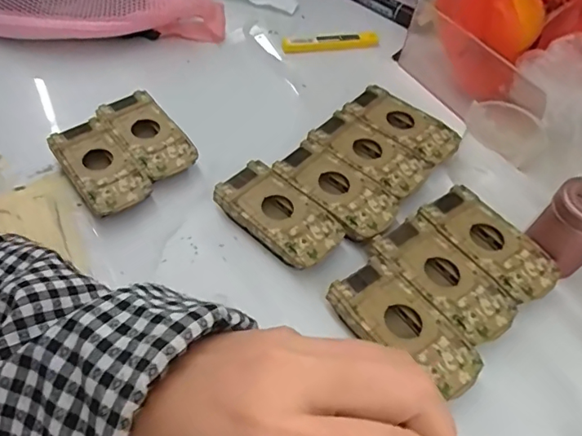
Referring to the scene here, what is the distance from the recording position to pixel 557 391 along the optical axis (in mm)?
356

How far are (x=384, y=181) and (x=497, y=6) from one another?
166 mm

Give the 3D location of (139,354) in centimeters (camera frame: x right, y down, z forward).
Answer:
(-5.4, 4.9, 17.0)

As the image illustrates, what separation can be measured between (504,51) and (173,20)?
0.31 m

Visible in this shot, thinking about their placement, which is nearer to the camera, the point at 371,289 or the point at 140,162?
the point at 371,289

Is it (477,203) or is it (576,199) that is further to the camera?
(477,203)

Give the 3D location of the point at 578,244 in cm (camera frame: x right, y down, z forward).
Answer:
(19.4, 1.9, 38.1)

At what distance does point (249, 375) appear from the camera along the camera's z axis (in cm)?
16.2

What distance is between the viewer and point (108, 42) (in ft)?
1.64

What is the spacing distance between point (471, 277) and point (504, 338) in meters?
0.05

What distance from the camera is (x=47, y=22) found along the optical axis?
1.538 feet

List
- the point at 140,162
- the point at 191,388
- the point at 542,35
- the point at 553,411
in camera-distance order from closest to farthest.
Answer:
the point at 191,388 → the point at 553,411 → the point at 140,162 → the point at 542,35

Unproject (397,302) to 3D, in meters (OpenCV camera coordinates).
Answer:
(0.069, 0.057, 0.348)

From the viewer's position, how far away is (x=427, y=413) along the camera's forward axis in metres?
0.16

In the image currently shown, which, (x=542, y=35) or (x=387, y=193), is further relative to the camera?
(x=542, y=35)

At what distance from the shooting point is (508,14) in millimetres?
435

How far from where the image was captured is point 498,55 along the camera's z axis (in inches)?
18.25

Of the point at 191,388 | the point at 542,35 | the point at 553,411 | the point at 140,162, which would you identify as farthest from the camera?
the point at 542,35

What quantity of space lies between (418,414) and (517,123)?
0.35 meters

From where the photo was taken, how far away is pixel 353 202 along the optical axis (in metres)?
0.40

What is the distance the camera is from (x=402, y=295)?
350mm

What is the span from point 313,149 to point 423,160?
91mm

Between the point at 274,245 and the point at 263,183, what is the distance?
0.06m
